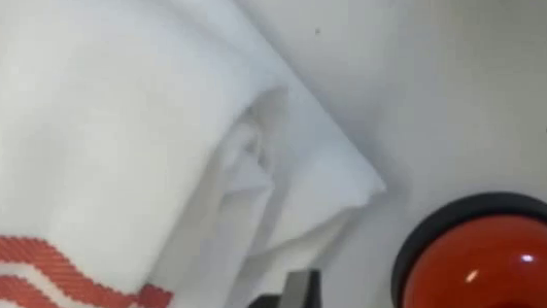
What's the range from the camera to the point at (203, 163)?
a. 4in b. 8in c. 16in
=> b.
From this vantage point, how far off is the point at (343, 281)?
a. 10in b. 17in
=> a.
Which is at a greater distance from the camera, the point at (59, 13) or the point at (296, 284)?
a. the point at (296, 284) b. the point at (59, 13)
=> b.
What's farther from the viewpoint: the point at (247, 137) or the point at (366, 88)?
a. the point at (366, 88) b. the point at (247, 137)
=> a.
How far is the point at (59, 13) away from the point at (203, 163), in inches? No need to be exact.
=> 2in
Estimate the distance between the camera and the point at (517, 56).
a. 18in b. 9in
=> b.
